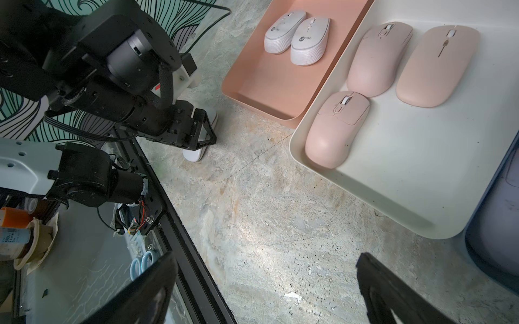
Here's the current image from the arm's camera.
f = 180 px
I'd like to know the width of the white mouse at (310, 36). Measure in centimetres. Somewhere near 6.0 cm.
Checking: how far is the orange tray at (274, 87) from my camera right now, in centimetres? Estimated at 34.8 cm.
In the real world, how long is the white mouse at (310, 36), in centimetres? Around 8.7 cm long.
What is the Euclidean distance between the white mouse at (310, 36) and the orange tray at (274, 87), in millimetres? About 95 mm, straight-line.
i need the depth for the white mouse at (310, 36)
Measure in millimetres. The camera is 305 mm from the white mouse at (310, 36).
